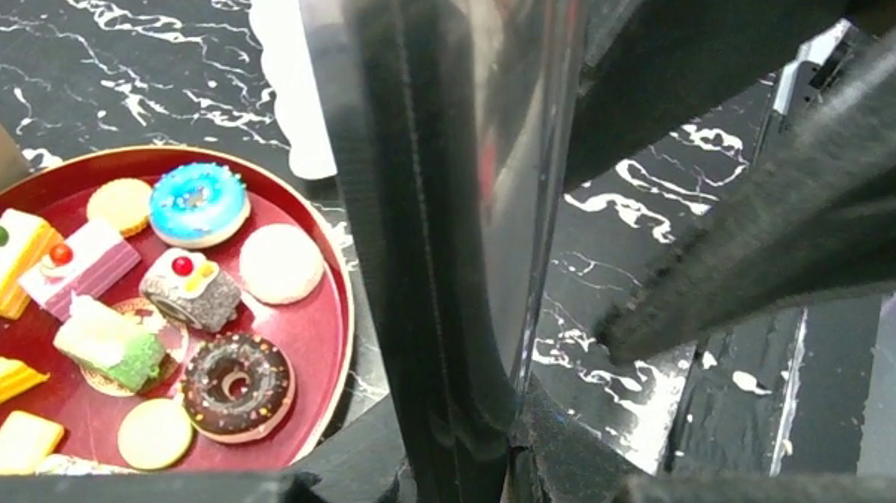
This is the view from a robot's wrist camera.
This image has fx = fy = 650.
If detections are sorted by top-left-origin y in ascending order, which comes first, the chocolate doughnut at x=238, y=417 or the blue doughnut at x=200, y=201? the blue doughnut
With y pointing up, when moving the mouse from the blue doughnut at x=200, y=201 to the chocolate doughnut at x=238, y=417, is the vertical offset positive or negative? negative
